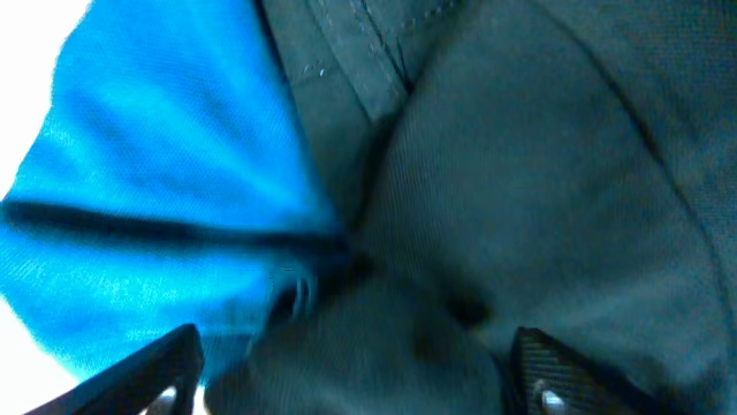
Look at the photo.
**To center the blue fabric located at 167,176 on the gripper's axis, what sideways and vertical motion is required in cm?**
Left by 5.8 centimetres and up by 3.4 centimetres.

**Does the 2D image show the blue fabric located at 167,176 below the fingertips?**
No.

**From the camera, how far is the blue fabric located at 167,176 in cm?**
About 10.9 centimetres.

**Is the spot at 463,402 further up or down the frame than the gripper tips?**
Down.

